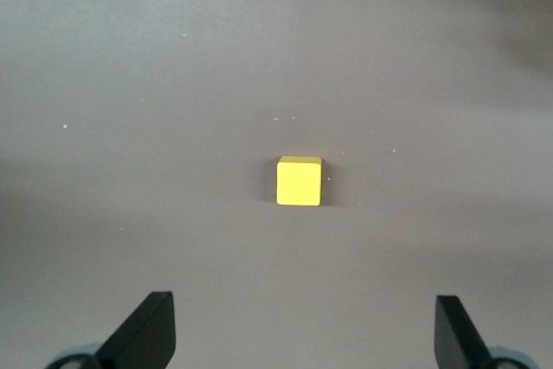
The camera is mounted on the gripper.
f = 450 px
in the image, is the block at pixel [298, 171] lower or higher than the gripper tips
Higher.

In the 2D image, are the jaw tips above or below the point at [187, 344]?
Above.

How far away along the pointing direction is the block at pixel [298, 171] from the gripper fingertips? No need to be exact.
35 centimeters.

